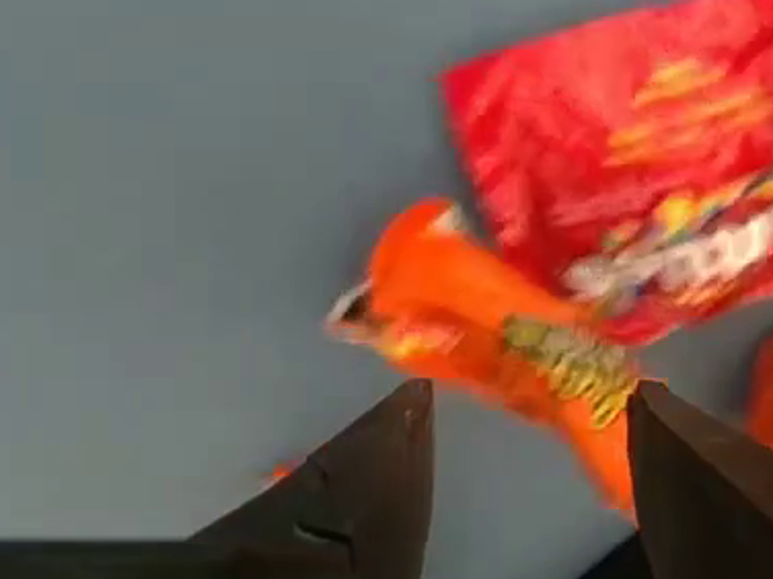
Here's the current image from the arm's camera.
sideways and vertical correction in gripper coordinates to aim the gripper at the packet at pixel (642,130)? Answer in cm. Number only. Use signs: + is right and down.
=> +2.0, -4.1
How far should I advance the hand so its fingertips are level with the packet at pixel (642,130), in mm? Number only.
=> 26
